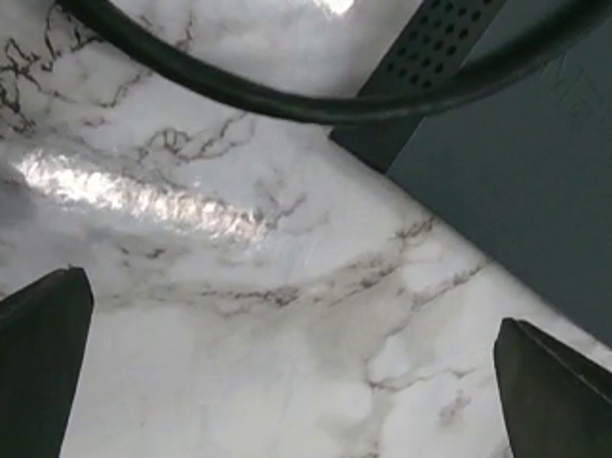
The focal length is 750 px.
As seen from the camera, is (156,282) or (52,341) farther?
(156,282)

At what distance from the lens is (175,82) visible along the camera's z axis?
0.158 m

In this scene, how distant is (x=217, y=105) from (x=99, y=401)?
8.4 centimetres

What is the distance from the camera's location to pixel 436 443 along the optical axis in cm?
29.4

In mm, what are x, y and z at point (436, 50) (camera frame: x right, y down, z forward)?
(32, -43, 182)

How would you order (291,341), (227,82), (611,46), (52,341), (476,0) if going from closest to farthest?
(52,341)
(227,82)
(476,0)
(611,46)
(291,341)

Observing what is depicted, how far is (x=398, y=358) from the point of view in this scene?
0.835ft

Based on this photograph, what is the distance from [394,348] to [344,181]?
7.3 centimetres

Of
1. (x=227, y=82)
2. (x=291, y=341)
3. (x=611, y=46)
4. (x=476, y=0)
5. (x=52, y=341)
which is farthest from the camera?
(x=291, y=341)

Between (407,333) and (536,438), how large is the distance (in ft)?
0.423

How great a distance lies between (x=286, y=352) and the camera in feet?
0.735

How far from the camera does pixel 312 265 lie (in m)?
0.214

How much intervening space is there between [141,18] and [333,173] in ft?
0.226

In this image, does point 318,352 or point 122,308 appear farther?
point 318,352

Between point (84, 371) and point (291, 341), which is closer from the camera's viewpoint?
point (84, 371)

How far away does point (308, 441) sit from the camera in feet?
0.819

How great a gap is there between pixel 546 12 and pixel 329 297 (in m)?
0.099

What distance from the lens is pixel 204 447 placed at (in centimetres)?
22.4

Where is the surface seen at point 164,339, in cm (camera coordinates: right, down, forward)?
(-3.7, 2.9, 19.7)

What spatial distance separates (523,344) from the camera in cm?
13.0

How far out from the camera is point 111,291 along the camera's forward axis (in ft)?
0.597

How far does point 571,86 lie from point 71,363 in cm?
14.5

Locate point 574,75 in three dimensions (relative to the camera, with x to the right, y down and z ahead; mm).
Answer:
(72, -41, 199)
